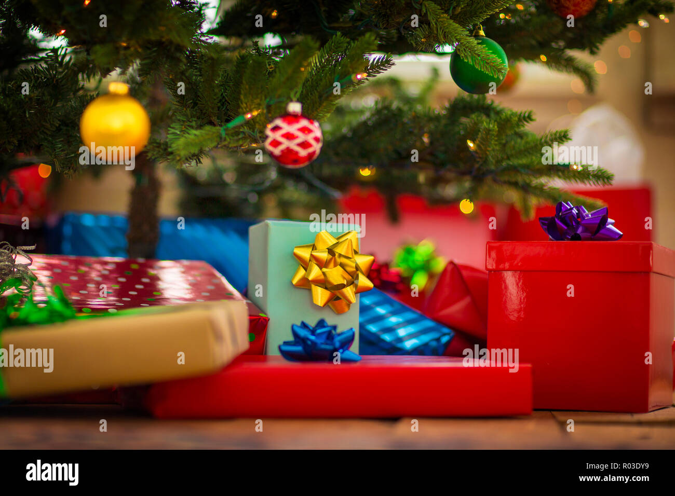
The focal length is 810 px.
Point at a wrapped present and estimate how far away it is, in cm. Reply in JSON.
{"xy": [353, 399], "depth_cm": 73.1}
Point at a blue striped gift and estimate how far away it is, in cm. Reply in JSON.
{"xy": [397, 328], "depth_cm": 90.4}
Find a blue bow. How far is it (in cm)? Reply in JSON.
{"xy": [319, 343], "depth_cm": 76.4}
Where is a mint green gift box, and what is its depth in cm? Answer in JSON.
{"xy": [280, 285], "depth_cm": 83.2}
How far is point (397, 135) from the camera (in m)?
0.99
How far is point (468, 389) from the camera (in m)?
0.74
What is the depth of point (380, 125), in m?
1.00
